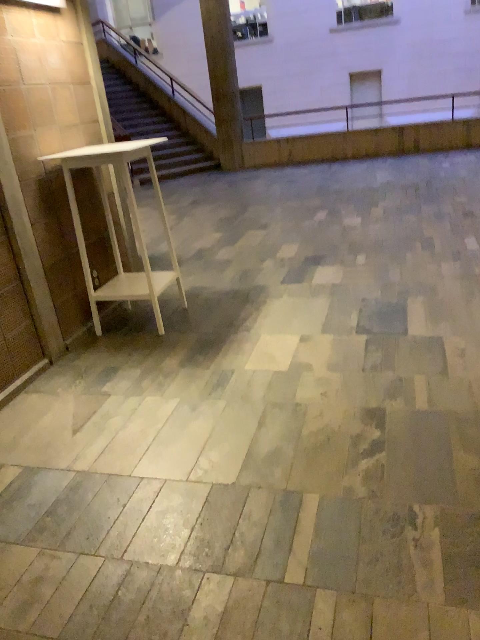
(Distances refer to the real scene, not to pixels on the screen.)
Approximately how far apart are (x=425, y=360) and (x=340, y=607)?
5.20 ft

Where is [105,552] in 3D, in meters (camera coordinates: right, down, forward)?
(-0.46, 0.83, 1.84)

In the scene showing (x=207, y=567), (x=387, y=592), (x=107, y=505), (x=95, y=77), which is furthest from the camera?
(x=95, y=77)

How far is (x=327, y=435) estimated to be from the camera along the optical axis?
229 centimetres

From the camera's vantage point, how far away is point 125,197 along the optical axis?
3.41 m

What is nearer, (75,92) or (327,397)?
(327,397)

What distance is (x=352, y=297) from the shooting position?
371 centimetres

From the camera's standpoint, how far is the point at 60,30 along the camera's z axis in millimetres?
3404

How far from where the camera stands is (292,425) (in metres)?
2.41

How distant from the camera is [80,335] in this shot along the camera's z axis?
357cm

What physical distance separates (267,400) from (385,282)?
1.71m

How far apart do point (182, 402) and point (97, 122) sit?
2285 millimetres

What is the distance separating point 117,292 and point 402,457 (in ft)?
7.71

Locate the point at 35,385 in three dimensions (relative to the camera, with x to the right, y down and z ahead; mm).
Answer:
(-1168, 412, 3047)

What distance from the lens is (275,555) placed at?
1.73 m

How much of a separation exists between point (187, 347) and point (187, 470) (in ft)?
3.84

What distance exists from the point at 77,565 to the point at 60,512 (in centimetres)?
29

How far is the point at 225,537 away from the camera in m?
1.82

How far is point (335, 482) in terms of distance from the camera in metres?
2.01

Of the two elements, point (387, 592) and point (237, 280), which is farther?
point (237, 280)

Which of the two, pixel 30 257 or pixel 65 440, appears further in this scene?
pixel 30 257

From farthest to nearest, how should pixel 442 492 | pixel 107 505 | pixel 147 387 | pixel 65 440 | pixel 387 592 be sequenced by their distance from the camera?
pixel 147 387, pixel 65 440, pixel 107 505, pixel 442 492, pixel 387 592

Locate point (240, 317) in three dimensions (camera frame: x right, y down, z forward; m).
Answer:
(0.01, 0.03, 3.60)
